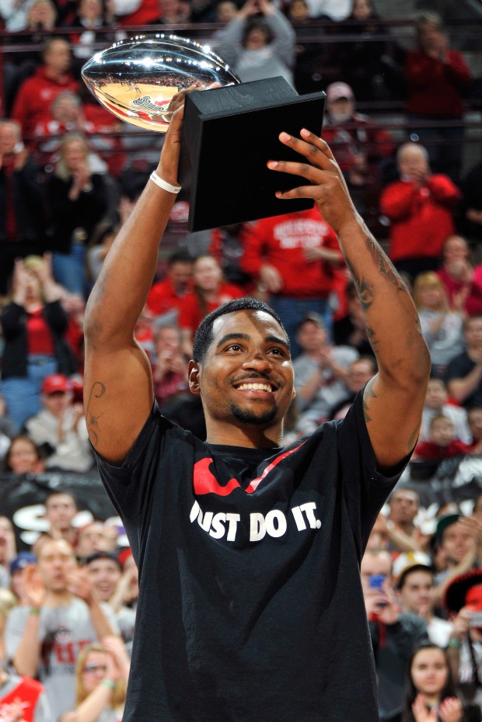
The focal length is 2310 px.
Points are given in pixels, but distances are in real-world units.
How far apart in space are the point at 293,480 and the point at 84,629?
266 inches

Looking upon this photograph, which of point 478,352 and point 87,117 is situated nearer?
point 478,352

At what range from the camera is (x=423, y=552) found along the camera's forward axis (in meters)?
12.9

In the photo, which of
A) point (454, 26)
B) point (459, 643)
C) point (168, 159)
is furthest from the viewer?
point (454, 26)

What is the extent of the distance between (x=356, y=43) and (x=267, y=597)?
18.1 metres

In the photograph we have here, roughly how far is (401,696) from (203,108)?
650 cm

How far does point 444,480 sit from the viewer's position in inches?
542

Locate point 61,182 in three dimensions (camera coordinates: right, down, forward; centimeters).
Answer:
(-138, -137, 1772)

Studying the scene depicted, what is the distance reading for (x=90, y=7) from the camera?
21.7 metres

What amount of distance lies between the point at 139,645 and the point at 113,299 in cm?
72

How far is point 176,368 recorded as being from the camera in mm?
14953

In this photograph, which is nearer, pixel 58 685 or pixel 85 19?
pixel 58 685

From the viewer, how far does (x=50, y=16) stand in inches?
861

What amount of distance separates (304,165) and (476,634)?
6670 mm

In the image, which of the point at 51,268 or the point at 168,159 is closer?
the point at 168,159

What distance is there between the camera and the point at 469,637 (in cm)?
1105

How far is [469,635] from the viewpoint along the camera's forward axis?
36.3 ft

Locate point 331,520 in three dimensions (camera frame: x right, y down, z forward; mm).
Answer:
(186, 329, 4742)

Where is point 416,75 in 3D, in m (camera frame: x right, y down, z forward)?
(1.59, -2.60, 20.95)

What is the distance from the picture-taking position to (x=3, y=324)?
15734 millimetres

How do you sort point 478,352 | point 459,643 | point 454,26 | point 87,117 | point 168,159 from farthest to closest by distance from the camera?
1. point 454,26
2. point 87,117
3. point 478,352
4. point 459,643
5. point 168,159

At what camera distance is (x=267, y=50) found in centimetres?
1887

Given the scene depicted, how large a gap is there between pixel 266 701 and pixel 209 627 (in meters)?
0.20
